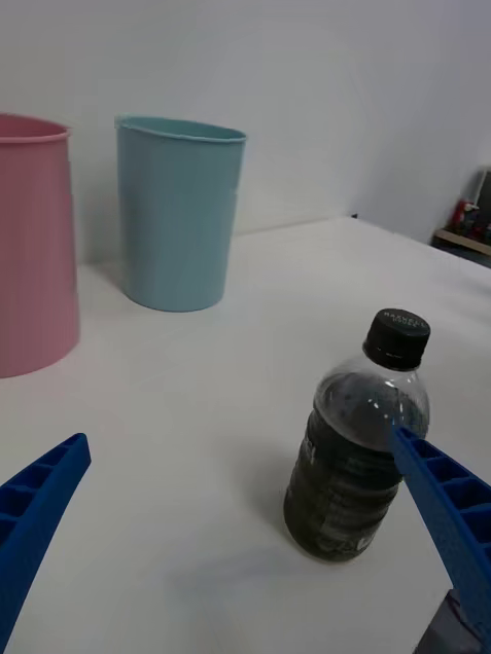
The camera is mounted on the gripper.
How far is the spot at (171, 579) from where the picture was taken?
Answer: 25.6 cm
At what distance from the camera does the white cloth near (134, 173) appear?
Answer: White cloth not found
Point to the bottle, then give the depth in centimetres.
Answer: (354, 476), 23.7 cm
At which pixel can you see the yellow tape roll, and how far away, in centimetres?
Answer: Not visible
